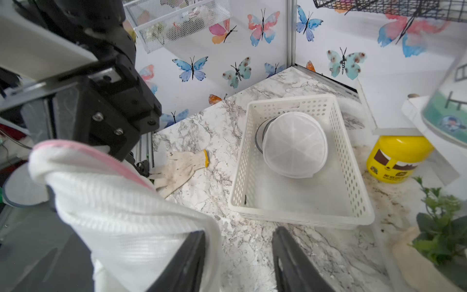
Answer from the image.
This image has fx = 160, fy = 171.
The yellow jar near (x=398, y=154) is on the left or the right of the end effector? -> right
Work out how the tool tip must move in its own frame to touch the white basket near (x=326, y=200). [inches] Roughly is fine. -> 8 to the right, then 7 down, then 9 forward
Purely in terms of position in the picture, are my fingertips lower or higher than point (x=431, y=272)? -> higher
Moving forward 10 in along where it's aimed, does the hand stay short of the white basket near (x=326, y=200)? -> no
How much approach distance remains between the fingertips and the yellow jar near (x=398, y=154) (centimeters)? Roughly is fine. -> 19
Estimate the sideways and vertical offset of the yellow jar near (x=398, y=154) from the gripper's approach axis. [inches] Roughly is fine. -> 11 to the right, then 2 down
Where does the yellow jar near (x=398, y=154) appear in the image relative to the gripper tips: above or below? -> above
